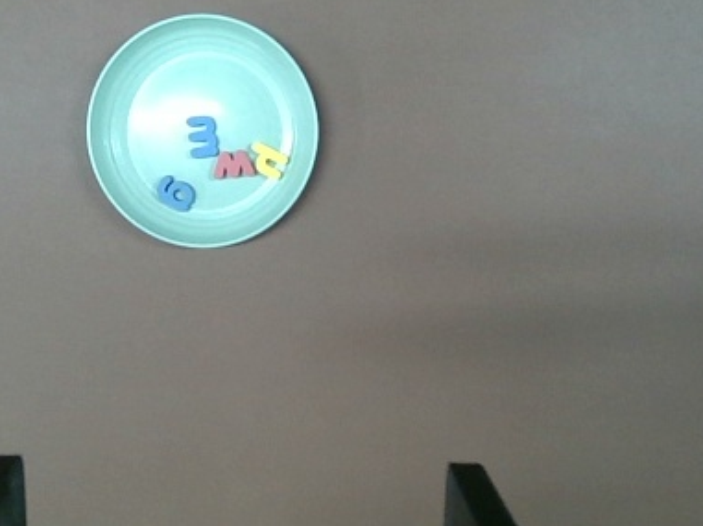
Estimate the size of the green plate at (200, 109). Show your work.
Real span ≈ 19.8 cm
Opposite edges: (202, 15), (202, 246)
Apparent span = 246 − 15 = 231 px
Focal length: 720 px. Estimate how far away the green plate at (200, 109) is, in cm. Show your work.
Depth = focal length × real span ÷ apparent span = 720 × 19.8 ÷ 231 = 61.7 cm
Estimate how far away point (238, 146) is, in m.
0.635
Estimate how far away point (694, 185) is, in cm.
63.9
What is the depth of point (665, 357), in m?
0.656
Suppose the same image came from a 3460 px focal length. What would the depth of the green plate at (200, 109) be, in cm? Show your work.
Depth = focal length × real span ÷ apparent span = 3460 × 19.8 ÷ 231 = 296.6 cm
